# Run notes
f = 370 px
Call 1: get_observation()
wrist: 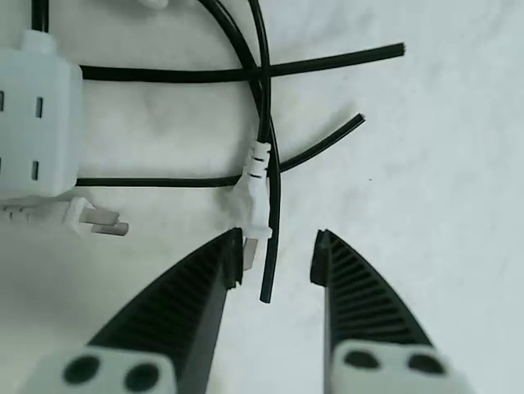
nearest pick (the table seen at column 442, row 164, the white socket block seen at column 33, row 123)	the white socket block
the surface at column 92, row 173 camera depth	161 mm
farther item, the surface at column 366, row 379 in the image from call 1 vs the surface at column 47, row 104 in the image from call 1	the surface at column 47, row 104 in the image from call 1
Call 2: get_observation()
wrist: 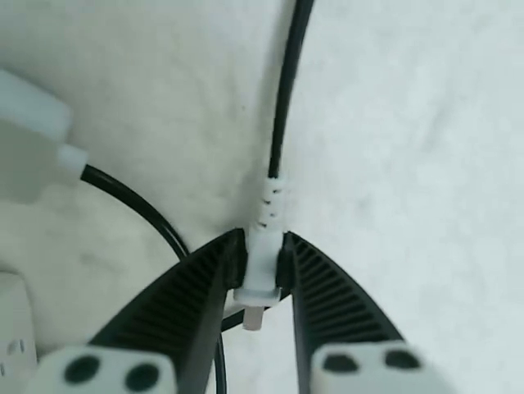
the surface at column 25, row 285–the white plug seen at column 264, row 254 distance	93 mm
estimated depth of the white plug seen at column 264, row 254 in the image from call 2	122 mm
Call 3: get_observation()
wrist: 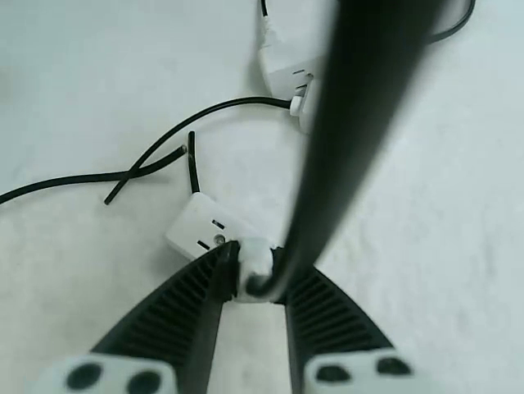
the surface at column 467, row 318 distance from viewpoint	166 mm
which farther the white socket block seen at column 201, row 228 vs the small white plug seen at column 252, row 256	the white socket block
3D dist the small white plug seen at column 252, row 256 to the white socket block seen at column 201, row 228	55 mm
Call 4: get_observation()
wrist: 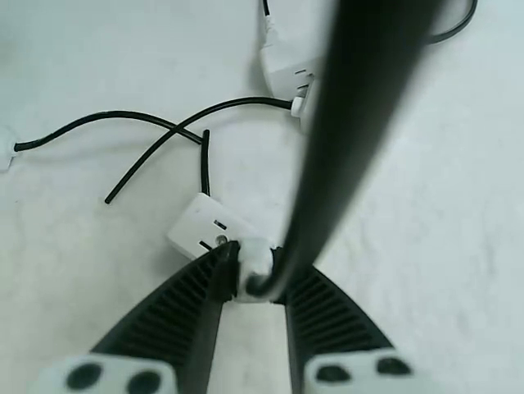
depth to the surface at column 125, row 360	74 mm
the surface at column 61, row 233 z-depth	208 mm
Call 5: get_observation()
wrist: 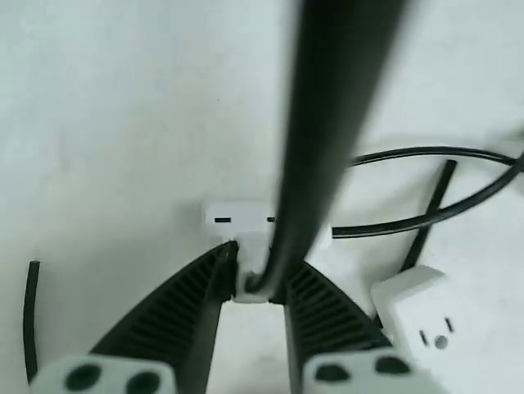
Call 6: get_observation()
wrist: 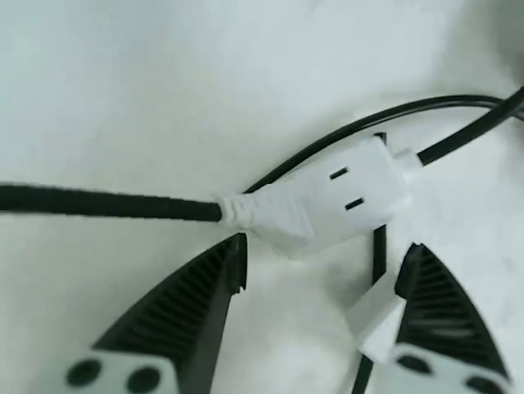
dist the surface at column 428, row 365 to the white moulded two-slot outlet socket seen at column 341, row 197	71 mm
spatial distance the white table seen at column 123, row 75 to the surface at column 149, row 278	91 mm
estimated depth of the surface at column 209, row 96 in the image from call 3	226 mm
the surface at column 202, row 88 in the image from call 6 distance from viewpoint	160 mm
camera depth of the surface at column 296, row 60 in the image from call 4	193 mm
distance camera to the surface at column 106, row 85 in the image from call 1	148 mm
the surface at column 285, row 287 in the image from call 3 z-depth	115 mm
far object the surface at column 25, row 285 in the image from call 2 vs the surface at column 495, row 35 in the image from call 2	the surface at column 25, row 285 in the image from call 2
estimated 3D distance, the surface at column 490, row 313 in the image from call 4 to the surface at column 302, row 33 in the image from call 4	186 mm
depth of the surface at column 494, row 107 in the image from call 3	199 mm
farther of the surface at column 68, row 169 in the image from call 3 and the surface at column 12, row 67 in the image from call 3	the surface at column 12, row 67 in the image from call 3
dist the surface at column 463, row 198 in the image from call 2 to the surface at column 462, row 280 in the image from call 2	36 mm
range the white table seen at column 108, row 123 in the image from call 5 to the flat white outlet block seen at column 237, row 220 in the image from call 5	78 mm
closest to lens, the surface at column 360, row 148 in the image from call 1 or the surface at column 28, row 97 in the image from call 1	the surface at column 28, row 97 in the image from call 1
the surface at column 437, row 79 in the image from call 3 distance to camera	209 mm
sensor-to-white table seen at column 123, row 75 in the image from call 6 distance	164 mm
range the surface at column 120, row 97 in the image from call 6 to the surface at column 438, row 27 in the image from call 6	137 mm
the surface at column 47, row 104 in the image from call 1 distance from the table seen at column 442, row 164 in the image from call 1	156 mm
